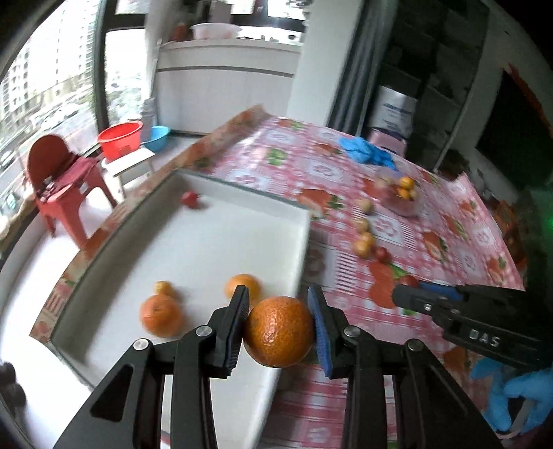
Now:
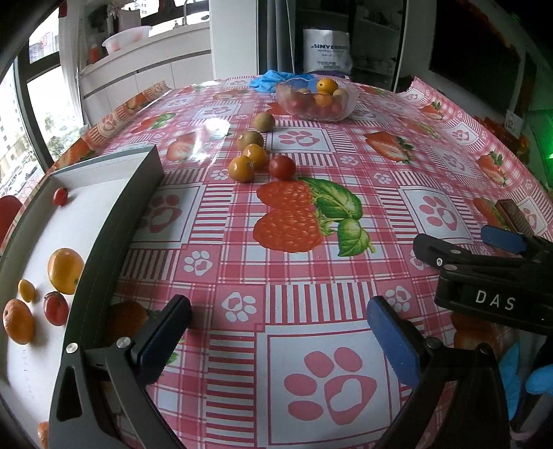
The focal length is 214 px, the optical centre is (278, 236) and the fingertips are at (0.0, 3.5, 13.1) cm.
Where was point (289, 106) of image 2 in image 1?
[382, 197]
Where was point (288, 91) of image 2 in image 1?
[384, 184]
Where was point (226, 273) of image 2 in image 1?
[356, 312]
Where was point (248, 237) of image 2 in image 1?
[365, 295]
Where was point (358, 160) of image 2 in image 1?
[416, 255]
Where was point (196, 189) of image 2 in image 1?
[331, 251]
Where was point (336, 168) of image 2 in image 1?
[404, 259]
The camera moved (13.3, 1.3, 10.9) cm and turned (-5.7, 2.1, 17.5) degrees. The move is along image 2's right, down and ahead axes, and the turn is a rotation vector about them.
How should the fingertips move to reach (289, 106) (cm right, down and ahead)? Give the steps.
Same point in image 1: (382, 197)
Lens distortion: too large to triangulate
Depth by eye ≈ 25.5 cm
Right of the camera ≈ 1.4 cm
Down from the camera ≈ -17.8 cm
From the fingertips = (right, down, depth) - fingertips = (1.4, -17.8, 25.5) - (0.0, 3.5, 13.1) = (1.4, -21.3, 12.4) cm
Between the fingers? no
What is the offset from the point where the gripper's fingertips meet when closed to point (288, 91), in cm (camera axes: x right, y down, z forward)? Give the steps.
Same point in image 1: (384, 184)
Lens distortion: too large to triangulate
Depth by eye ≈ 23.4 cm
Right of the camera ≈ 1.3 cm
Down from the camera ≈ -19.0 cm
From the fingertips = (right, down, depth) - fingertips = (1.3, -19.0, 23.4) - (0.0, 3.5, 13.1) = (1.3, -22.5, 10.3) cm
Between the fingers? no
